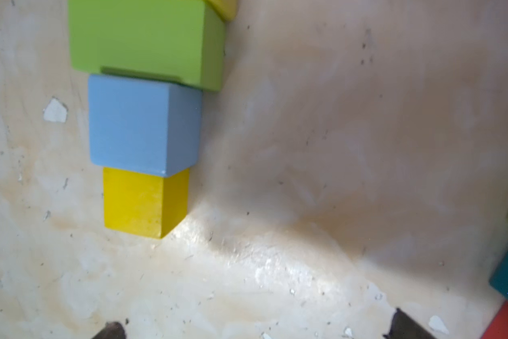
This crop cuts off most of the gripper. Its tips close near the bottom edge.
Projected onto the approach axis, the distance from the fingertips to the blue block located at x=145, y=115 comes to three centimetres.
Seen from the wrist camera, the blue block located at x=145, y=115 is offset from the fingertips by four centimetres left.
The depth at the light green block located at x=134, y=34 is nine centimetres.
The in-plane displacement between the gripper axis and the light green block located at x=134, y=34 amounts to four centimetres left and nine centimetres up.
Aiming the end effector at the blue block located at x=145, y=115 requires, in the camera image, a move up.
